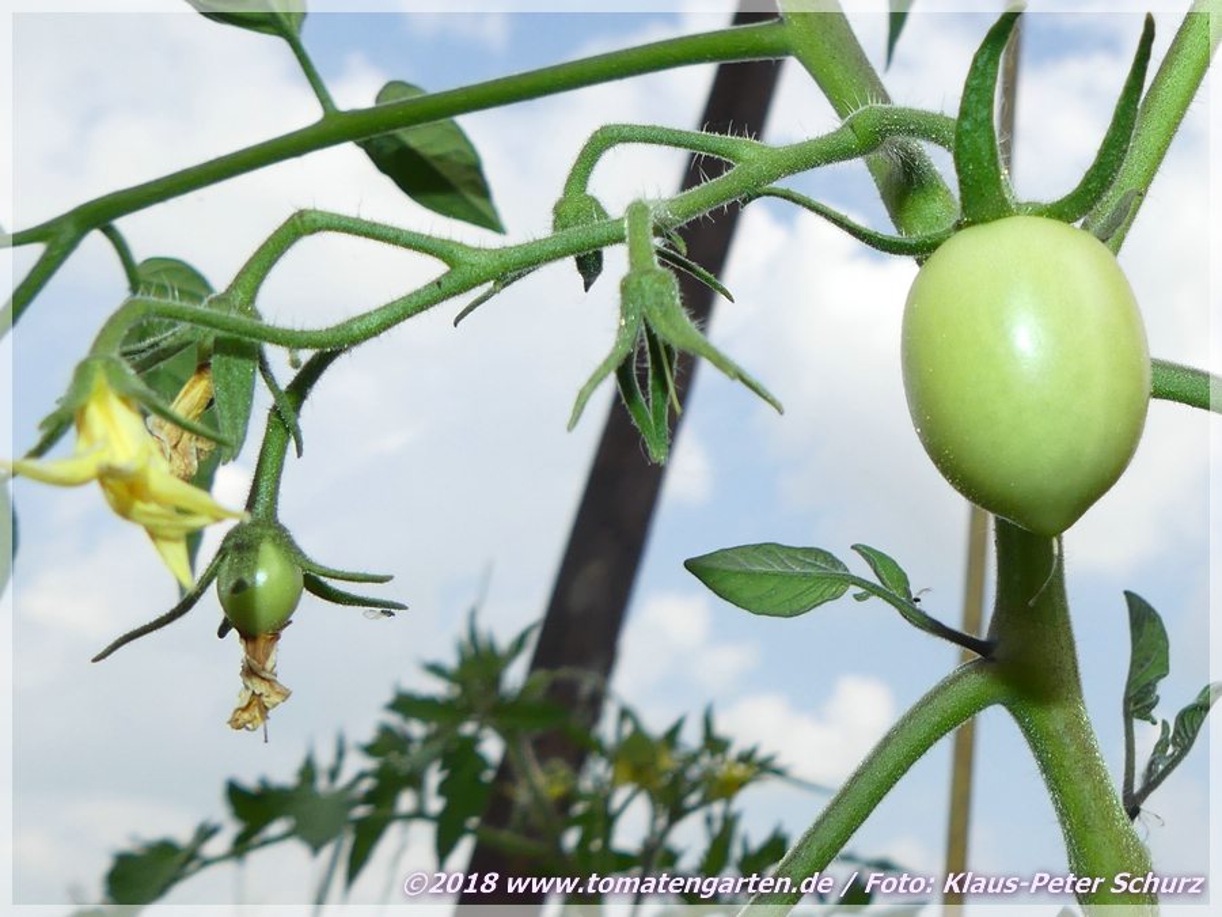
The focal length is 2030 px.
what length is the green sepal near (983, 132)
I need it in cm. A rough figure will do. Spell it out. Two centimetres.
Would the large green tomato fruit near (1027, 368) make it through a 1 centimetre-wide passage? No.
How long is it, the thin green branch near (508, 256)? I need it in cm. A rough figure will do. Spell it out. Nine centimetres.
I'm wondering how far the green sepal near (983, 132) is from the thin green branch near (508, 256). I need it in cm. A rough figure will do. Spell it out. Five centimetres.
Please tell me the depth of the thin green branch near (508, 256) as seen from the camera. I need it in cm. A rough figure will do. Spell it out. Twenty-one centimetres.
